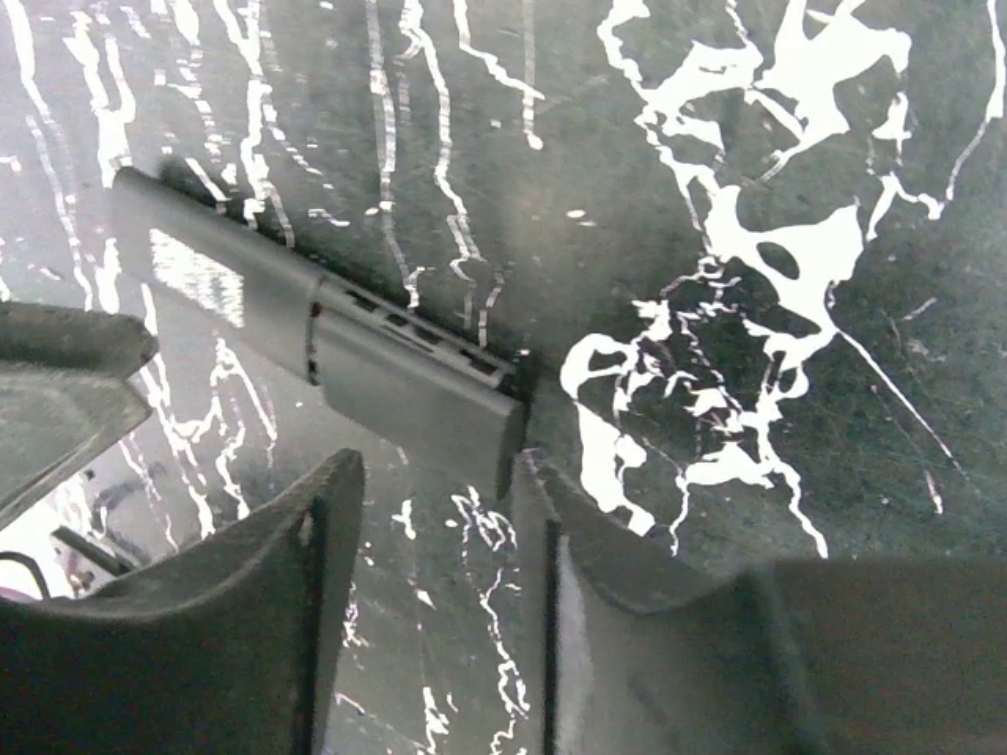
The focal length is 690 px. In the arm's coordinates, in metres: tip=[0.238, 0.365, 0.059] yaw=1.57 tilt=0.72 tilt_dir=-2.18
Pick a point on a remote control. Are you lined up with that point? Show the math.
Remote control: at (321, 338)
Spot straight below the gripper: (517, 401)
Gap right in the picture ~ -0.058 m
Gap up in the picture ~ 0.006 m
Picture right, in the arm's axes = (cos(yaw), sin(yaw)) = (cos(1.57), sin(1.57)) = (0.001, 1.000)
Picture up, in the arm's axes = (-sin(yaw), cos(yaw)) = (-1.000, 0.001)
Move = gap right * picture right + gap up * picture up = -0.058 * (0.001, 1.000) + 0.006 * (-1.000, 0.001) = (-0.006, -0.058) m
New position = tip + move = (0.238, 0.365) + (-0.006, -0.058) = (0.232, 0.307) m
Distance to move = sqrt((-0.006)**2 + (-0.058)**2) = 0.058 m
Lined up (within 0.02 m)? 0.058 >= 0.02, so no
